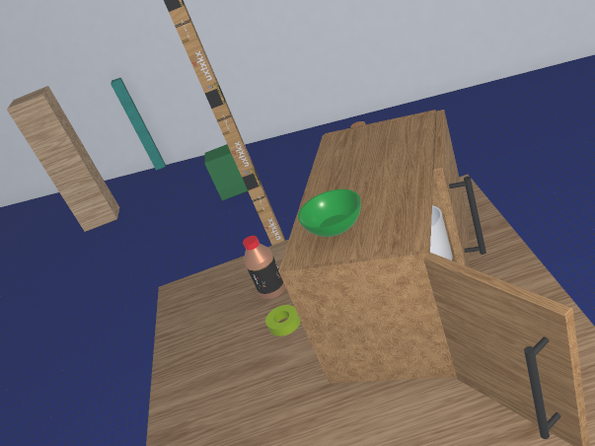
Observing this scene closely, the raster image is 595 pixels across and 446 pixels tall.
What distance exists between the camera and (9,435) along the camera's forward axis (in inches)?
96.42

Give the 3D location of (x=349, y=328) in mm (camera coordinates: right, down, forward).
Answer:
(79, 160, 950)

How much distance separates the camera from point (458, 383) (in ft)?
3.14

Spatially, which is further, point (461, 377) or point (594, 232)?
point (594, 232)

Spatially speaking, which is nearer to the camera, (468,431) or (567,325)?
(567,325)

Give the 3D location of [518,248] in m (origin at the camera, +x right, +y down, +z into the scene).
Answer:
(0.403, 0.046, 1.158)

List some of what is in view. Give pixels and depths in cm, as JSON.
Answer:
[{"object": "bottle", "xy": [262, 268], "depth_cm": 123.0}, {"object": "bowl", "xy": [331, 212], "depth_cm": 97.8}]

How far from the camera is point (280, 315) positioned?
1.20 metres

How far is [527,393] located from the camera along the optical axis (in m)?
0.83

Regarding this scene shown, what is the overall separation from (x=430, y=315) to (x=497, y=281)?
0.554 feet

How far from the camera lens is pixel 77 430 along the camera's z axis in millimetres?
2346

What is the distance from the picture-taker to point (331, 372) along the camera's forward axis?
102.1 centimetres

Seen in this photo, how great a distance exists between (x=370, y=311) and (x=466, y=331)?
0.454 ft

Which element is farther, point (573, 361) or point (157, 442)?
point (157, 442)

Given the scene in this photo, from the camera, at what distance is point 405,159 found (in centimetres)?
105.0

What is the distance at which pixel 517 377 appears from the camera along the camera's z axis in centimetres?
82.6

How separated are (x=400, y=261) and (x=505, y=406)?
0.857 feet

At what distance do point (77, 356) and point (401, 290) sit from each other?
2.22 meters
